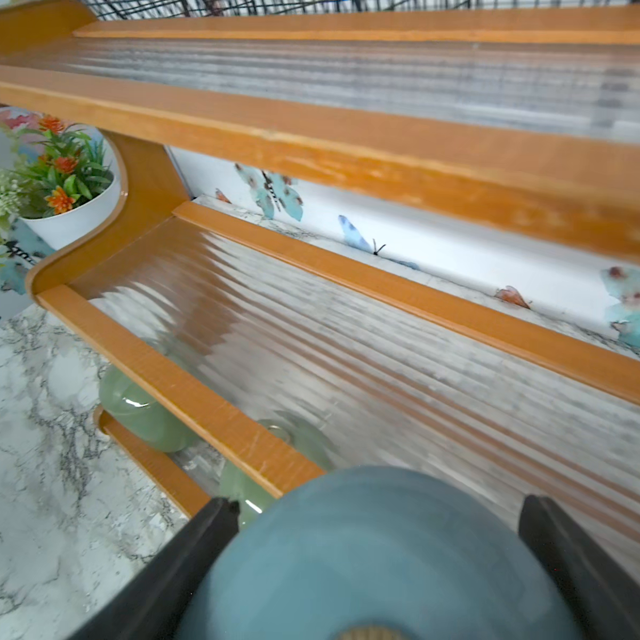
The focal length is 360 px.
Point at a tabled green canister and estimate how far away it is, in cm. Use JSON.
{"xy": [131, 405], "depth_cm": 28.1}
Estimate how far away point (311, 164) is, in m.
0.076
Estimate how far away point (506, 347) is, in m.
0.200
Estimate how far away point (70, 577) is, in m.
0.294
